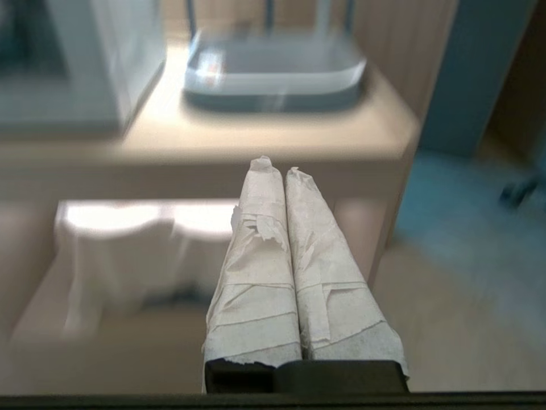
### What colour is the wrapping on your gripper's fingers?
Off-white.

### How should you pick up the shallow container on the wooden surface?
Grip its rim and keep it level.

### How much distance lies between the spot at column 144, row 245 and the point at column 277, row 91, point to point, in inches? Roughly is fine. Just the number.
18

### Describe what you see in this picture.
Two gripper fingers wrapped in pale, worn tape point toward a blurry light wooden surface holding a shallow grey container and a clear-sided box, with a lit open space underneath.

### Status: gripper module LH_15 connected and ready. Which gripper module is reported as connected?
The connected gripper module is LH_15.

